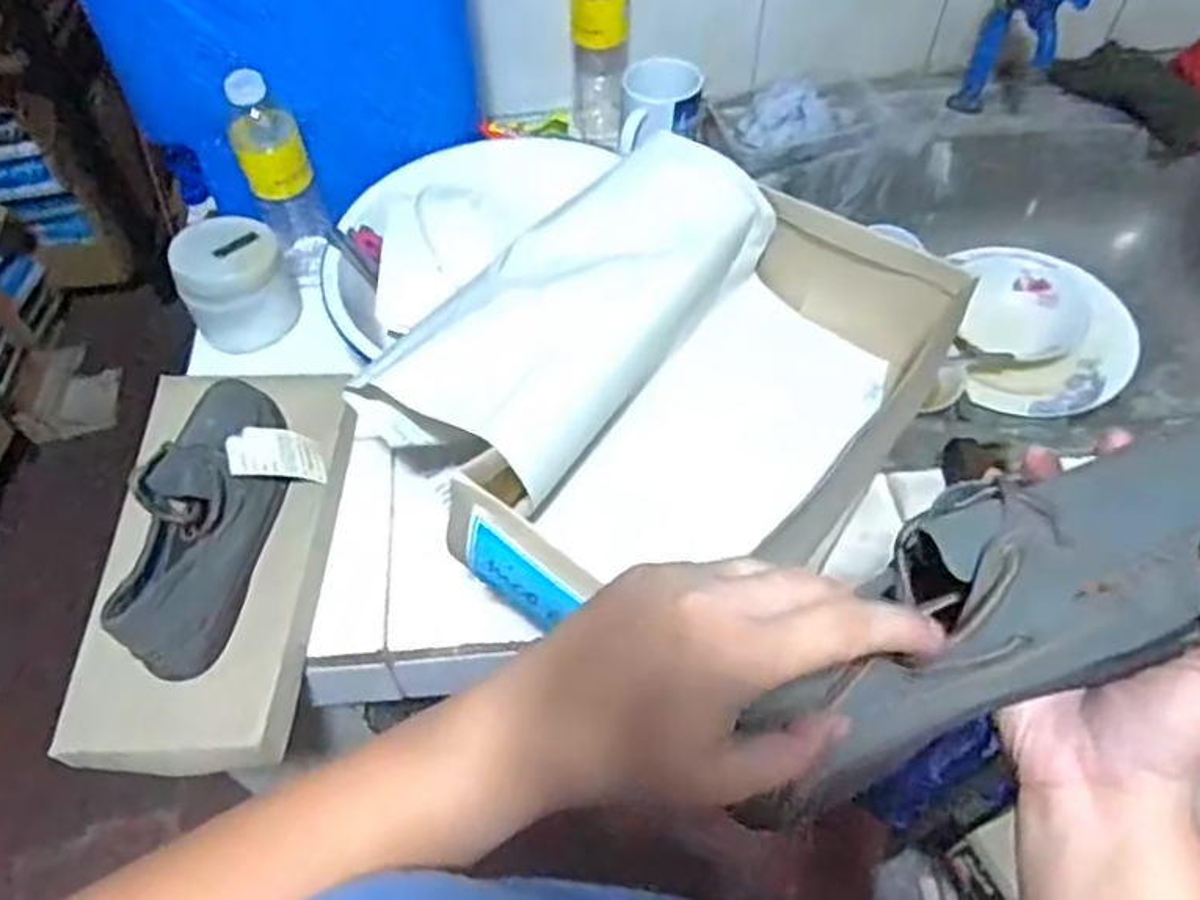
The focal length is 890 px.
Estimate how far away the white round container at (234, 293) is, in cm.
82.6
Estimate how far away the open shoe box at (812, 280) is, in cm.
56.4
